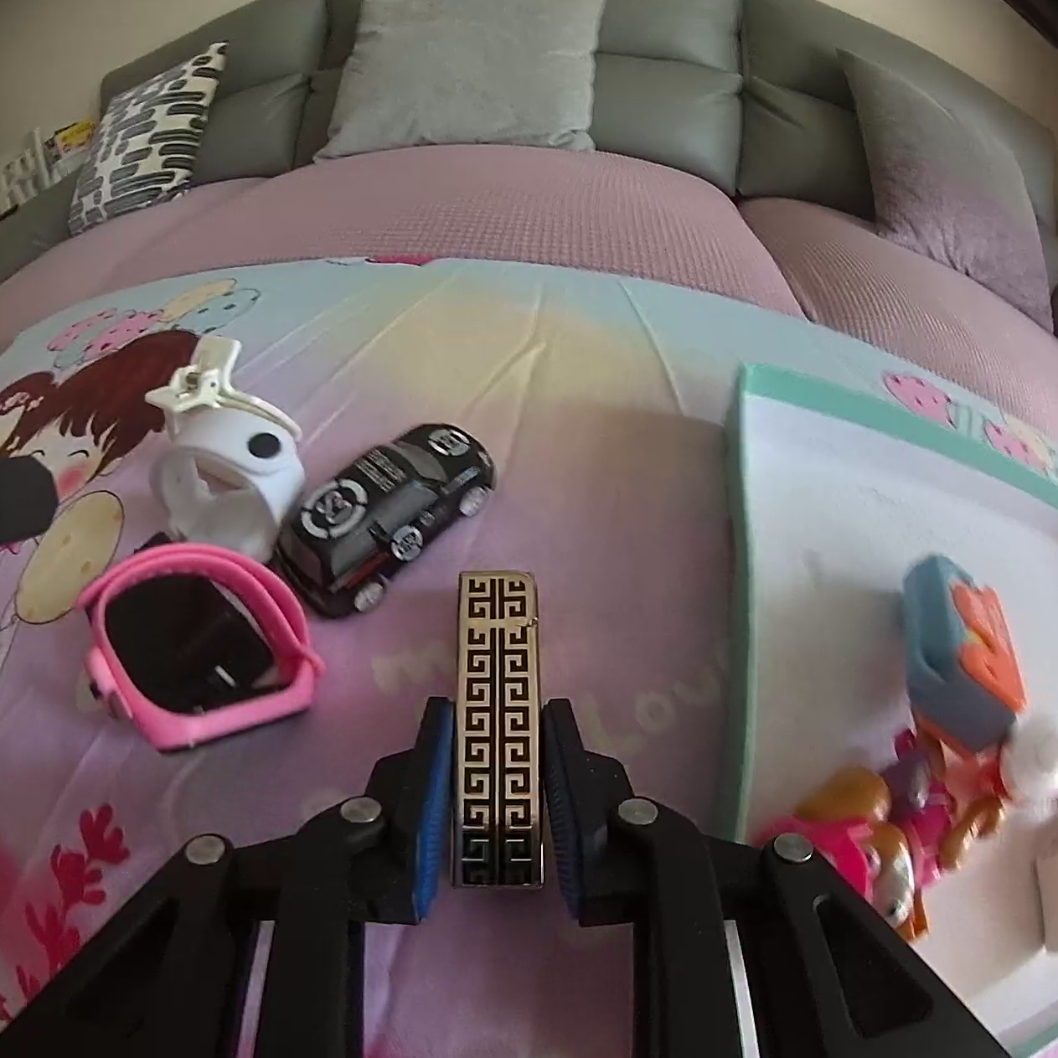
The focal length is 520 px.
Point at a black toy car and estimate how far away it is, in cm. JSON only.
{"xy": [391, 512], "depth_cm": 13.8}
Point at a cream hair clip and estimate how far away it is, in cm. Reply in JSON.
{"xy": [194, 382], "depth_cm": 14.8}
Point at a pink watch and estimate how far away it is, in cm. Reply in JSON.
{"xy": [203, 646], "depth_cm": 11.0}
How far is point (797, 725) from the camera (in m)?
0.117
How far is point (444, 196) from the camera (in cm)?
37.2
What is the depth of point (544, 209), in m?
0.347
